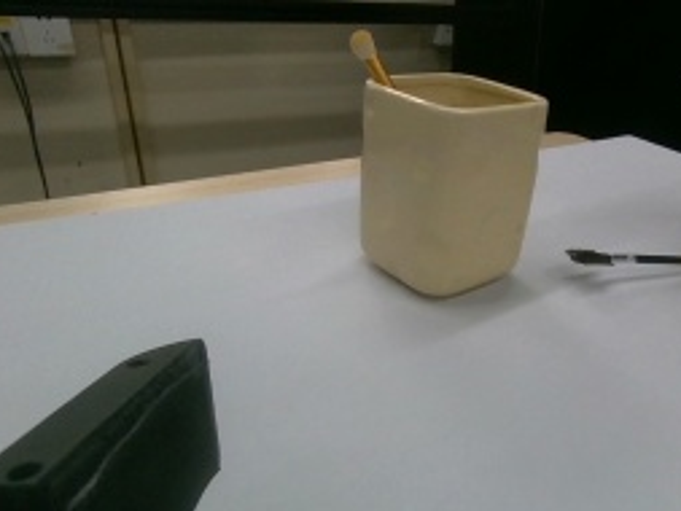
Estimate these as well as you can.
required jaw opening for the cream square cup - 10 cm
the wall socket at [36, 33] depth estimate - 114 cm
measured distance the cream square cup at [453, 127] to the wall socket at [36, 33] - 125 cm
